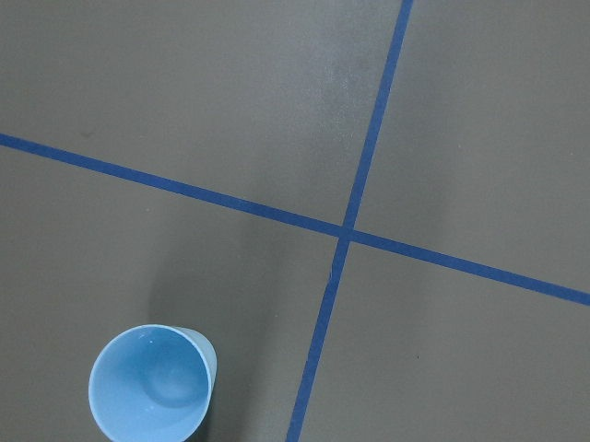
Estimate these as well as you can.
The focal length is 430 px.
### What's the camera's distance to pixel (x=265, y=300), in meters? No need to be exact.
0.36

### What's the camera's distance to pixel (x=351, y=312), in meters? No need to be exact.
0.36

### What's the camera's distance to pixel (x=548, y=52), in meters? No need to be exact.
0.40

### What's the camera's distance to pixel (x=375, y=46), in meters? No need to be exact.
0.40

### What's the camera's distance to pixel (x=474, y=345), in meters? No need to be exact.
0.36

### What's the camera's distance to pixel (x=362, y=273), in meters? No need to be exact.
0.37

